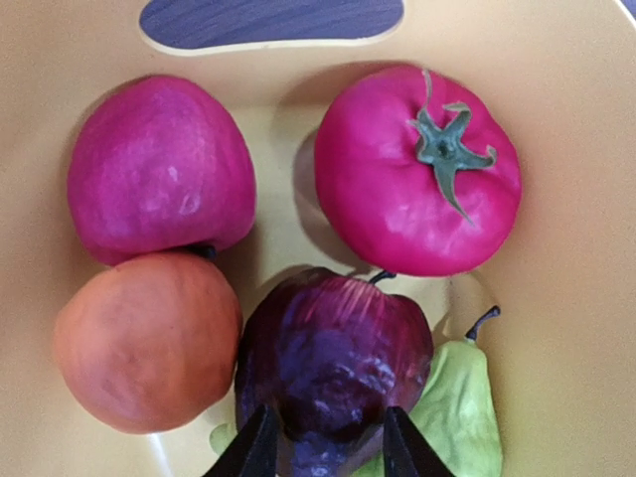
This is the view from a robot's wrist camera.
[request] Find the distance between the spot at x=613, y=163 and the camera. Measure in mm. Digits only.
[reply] 70
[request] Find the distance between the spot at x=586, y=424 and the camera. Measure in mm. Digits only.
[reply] 79
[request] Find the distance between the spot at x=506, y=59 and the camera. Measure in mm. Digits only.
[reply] 86
